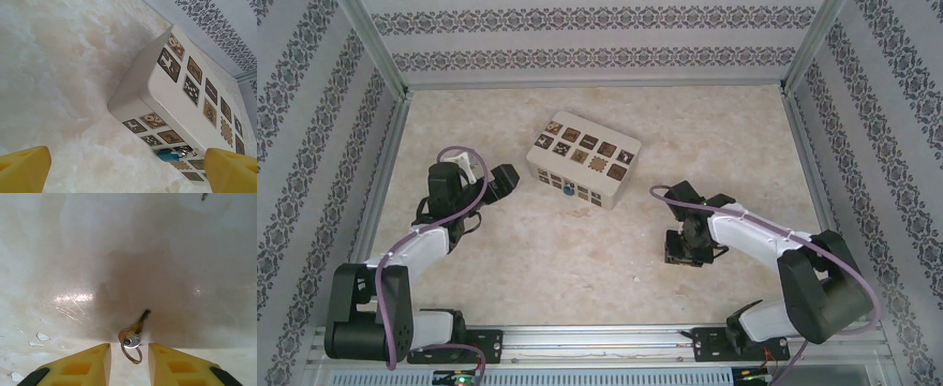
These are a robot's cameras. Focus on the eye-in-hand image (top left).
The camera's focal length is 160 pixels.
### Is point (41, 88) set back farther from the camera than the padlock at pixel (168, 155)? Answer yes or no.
no

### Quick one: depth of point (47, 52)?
19.6 centimetres

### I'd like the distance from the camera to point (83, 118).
19.8 centimetres

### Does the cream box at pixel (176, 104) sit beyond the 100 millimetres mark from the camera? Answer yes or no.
yes

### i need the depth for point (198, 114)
21.5 centimetres

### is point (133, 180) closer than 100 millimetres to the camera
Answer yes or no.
no

